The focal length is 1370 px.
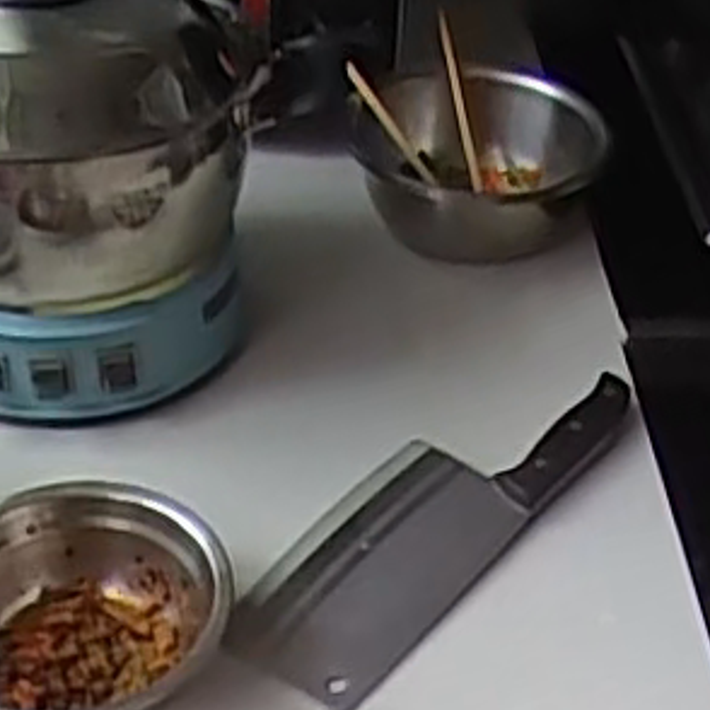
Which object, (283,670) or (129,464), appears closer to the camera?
(283,670)

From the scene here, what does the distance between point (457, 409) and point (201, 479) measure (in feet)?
0.619

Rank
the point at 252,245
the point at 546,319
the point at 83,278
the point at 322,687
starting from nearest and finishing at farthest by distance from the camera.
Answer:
the point at 322,687 < the point at 83,278 < the point at 252,245 < the point at 546,319

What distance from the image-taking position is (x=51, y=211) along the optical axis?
2.587 feet

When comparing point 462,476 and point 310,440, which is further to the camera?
point 310,440

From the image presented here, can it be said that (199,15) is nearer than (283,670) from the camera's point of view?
No

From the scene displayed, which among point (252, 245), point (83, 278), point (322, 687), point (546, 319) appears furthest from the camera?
point (546, 319)

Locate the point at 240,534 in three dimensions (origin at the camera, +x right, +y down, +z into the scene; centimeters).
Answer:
(-7.4, 11.7, 89.2)

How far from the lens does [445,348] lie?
953 mm

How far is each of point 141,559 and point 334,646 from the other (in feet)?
0.363

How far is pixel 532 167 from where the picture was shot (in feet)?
3.478

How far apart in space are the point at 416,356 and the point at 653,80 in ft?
1.440

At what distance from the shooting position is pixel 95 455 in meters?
0.829

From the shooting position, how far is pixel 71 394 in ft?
2.651

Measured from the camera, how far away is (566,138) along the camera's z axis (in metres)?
1.015

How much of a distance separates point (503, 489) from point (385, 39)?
1.409ft

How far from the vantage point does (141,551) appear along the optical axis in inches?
28.23

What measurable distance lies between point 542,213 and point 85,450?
34.8cm

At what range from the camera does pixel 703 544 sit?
3.427 ft

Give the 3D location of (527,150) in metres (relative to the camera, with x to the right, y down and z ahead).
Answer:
(0.132, -0.156, 1.055)

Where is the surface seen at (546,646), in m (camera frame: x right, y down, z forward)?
(0.100, 0.151, 0.708)

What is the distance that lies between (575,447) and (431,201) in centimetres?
20.9

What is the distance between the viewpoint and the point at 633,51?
3.947 ft
